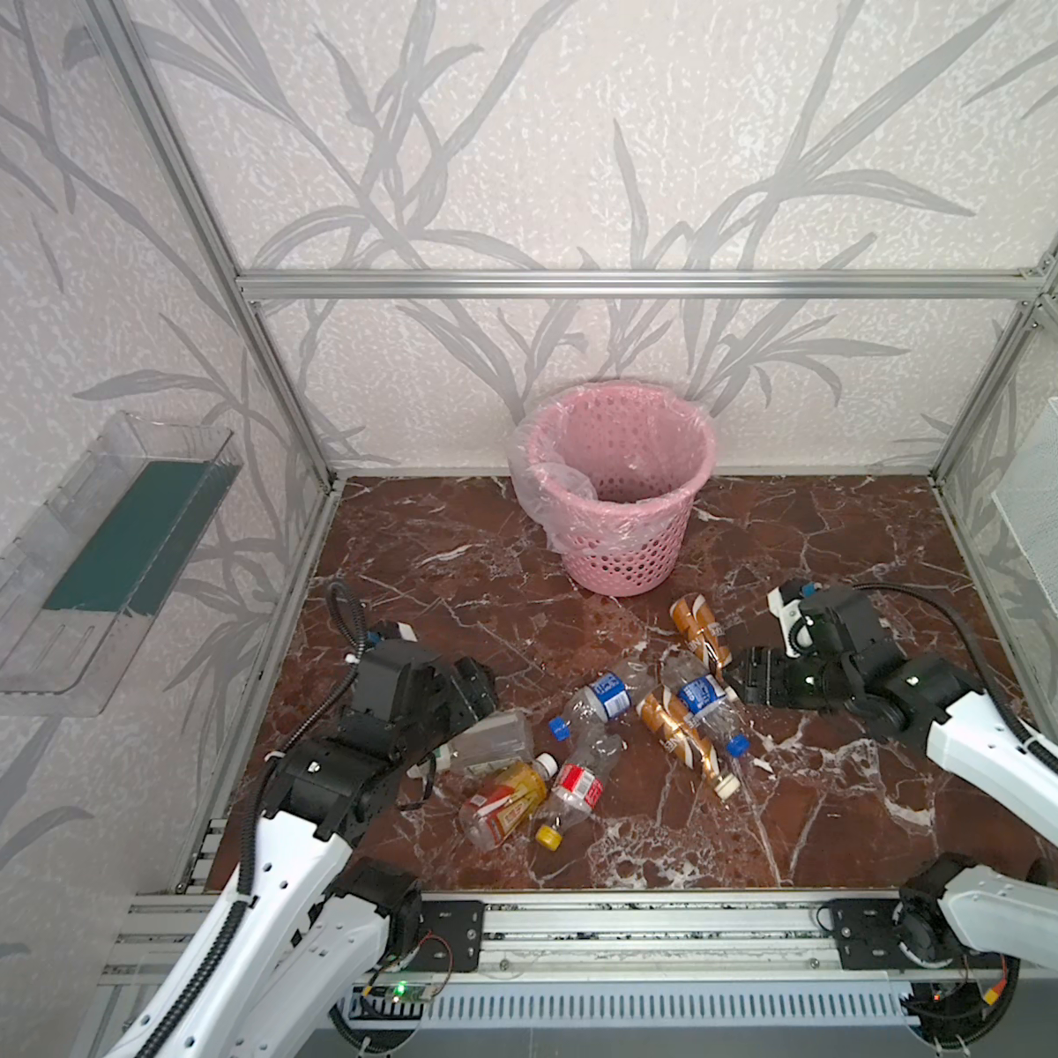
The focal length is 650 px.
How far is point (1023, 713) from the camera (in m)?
0.93
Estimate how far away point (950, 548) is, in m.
1.14
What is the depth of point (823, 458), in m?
1.28
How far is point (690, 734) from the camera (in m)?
0.86
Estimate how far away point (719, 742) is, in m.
0.89
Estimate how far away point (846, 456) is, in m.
1.28
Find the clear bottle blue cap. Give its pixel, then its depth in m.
(607, 697), 0.891 m
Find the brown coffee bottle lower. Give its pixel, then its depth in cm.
(659, 709), 87.3 cm
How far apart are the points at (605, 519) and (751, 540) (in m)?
0.40
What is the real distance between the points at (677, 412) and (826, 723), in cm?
50.0
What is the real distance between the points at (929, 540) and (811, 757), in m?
0.49
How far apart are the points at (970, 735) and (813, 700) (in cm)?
18.1
